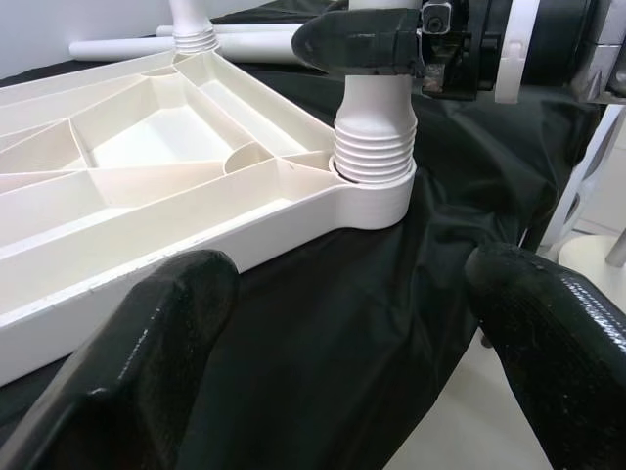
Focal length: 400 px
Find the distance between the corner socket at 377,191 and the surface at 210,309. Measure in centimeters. 14.6 cm.
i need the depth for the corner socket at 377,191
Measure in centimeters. 21.5 cm.
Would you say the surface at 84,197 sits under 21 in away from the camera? Yes.
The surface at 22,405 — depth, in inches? 6.0 in.
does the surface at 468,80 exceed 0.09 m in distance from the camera Yes.
